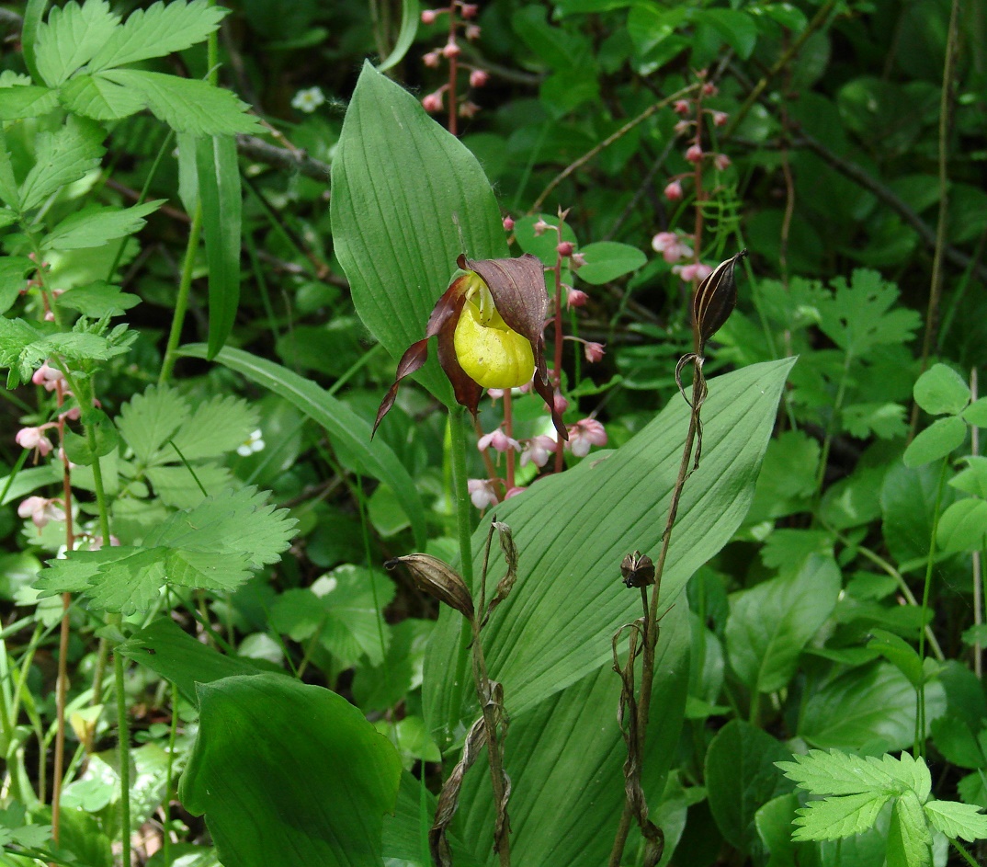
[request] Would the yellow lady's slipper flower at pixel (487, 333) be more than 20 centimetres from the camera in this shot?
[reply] Yes
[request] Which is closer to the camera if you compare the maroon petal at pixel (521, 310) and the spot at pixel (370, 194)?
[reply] The maroon petal at pixel (521, 310)
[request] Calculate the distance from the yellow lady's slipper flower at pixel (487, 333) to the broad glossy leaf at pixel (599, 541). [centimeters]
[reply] 8 centimetres
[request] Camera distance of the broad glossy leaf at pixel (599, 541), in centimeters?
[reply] 41 centimetres
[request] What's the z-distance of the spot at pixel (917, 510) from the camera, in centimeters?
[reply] 52 centimetres
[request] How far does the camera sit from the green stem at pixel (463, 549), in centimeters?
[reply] 40 centimetres
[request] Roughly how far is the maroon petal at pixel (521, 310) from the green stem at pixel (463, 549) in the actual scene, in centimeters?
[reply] 8 centimetres
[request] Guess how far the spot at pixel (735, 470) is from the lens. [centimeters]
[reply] 40 centimetres
